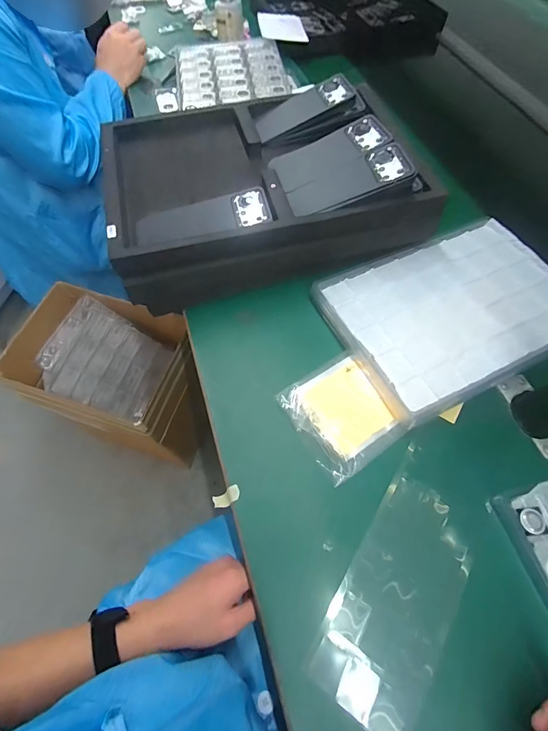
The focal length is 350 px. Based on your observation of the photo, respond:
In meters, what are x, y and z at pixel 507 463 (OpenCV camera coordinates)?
(0.262, 0.110, 0.391)

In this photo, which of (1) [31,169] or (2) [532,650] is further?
(1) [31,169]

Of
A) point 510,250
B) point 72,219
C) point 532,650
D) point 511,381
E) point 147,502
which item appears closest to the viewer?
point 532,650

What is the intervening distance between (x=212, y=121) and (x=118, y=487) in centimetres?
101.9

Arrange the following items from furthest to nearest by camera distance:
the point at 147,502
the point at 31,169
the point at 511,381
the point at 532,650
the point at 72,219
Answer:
the point at 147,502 > the point at 72,219 > the point at 31,169 > the point at 511,381 > the point at 532,650

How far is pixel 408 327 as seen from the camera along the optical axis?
0.442m

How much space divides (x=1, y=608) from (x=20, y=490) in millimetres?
305

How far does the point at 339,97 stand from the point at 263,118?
117mm

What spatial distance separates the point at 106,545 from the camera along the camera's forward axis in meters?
1.029

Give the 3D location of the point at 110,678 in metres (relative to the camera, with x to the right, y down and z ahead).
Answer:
(-0.132, 0.252, 0.281)

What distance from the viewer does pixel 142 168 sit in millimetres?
506

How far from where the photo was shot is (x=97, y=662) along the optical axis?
0.303m

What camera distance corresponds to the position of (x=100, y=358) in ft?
2.835

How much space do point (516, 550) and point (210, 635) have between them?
1.029 feet

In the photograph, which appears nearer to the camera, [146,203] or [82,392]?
[146,203]

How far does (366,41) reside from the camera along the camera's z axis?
1044mm

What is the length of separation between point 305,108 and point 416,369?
430 mm

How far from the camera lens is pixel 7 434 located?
113.1cm

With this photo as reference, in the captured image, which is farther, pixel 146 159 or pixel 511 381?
pixel 146 159

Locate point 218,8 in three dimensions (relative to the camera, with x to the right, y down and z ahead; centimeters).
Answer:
(-12.8, -81.5, 79.6)

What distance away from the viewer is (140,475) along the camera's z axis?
1.108 meters

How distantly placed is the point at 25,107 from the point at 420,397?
0.794 metres

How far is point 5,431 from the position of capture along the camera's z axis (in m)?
1.134
